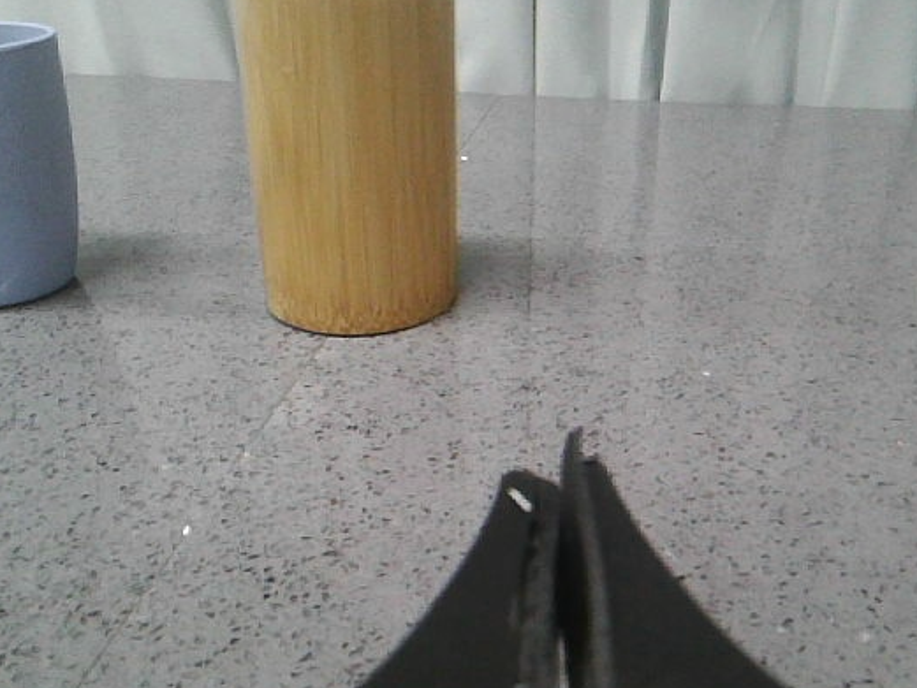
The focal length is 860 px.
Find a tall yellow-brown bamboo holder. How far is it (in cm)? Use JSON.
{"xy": [347, 51], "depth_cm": 29.9}
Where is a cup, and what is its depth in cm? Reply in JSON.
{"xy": [27, 136], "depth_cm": 33.9}
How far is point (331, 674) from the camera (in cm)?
19.8
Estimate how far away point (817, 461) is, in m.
0.275
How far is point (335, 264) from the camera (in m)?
0.331
